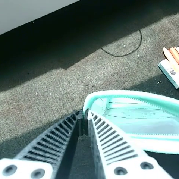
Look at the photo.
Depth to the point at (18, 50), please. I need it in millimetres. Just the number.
347
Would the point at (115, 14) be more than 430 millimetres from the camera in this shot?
no
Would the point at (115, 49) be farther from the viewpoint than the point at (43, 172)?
yes
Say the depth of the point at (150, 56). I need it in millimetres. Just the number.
322
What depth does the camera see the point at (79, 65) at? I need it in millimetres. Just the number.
330
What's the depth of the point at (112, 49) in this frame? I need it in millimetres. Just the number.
331
